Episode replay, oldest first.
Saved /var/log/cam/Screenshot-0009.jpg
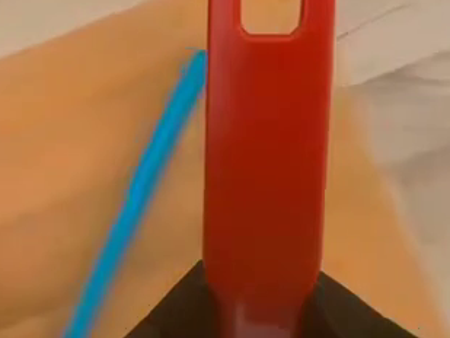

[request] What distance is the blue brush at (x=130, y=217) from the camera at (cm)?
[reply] 21 centimeters
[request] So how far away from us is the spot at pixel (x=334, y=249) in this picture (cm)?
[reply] 24 centimeters
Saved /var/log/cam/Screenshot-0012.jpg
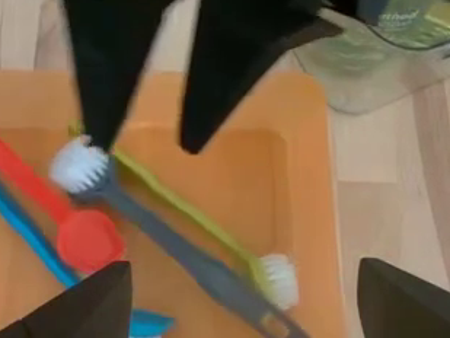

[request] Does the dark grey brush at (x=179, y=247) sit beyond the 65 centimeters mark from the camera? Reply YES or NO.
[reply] NO
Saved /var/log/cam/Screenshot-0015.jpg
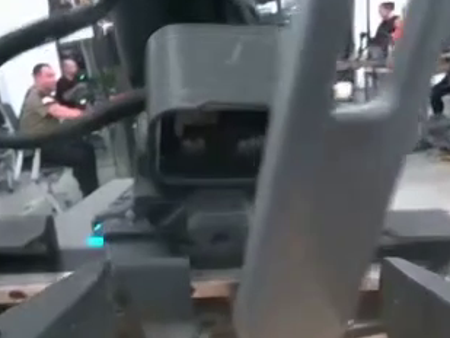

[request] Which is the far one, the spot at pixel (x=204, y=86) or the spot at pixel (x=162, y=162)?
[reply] The spot at pixel (x=162, y=162)
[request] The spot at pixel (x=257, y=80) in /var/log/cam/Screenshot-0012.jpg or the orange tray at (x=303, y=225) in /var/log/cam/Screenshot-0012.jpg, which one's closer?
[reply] The spot at pixel (x=257, y=80) in /var/log/cam/Screenshot-0012.jpg
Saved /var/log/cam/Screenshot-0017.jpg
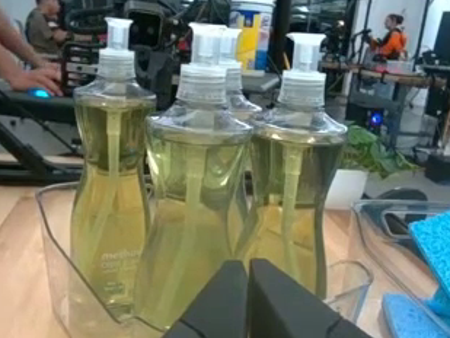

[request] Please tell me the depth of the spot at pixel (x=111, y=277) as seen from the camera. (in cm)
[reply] 39 centimeters
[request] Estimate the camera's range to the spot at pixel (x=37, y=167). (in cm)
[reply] 73 centimeters
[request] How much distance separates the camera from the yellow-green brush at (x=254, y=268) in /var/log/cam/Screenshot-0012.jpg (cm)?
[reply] 31 centimeters
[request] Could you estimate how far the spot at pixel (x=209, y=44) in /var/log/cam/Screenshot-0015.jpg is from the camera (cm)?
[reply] 15 centimeters
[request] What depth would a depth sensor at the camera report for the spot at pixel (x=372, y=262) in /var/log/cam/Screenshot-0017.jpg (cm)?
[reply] 58 centimeters
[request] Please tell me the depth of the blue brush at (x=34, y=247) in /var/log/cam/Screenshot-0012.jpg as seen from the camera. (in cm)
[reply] 30 centimeters
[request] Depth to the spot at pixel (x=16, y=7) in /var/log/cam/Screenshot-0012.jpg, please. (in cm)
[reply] 38 centimeters
